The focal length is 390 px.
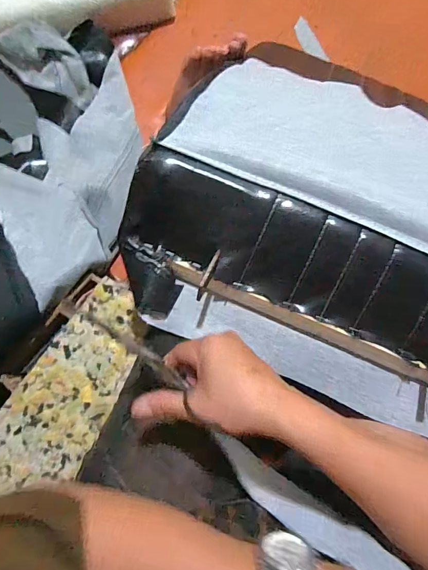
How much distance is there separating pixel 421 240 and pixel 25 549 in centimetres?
43.6

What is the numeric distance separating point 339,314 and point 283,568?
241mm

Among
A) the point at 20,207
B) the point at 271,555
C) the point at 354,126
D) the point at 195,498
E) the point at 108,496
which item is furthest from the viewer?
the point at 20,207

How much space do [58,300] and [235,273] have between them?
0.337 meters

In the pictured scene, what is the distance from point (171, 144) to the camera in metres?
0.423

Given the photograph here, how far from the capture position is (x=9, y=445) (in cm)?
58.0

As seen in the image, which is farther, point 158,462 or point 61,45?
point 61,45

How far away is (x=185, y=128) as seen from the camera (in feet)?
1.426

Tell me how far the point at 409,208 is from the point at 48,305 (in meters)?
0.533

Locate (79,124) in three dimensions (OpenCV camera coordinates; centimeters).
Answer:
(-23.7, -29.1, 71.4)

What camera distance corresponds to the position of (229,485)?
39.9cm

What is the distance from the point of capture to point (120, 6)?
728 mm

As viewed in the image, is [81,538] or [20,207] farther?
[20,207]

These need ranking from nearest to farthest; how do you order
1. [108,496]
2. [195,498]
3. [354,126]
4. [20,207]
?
[108,496], [195,498], [354,126], [20,207]

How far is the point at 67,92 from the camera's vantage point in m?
0.737

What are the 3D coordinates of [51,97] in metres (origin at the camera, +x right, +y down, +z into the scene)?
(-0.300, -0.353, 0.747)

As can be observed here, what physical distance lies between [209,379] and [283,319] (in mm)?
134

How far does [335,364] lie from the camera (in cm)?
44.7

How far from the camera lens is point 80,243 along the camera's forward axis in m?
0.647

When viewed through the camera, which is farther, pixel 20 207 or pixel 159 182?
pixel 20 207

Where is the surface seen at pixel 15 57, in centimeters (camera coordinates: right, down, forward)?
(-35.8, -41.7, 73.0)

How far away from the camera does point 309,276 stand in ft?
1.387

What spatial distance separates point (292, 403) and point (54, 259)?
466mm
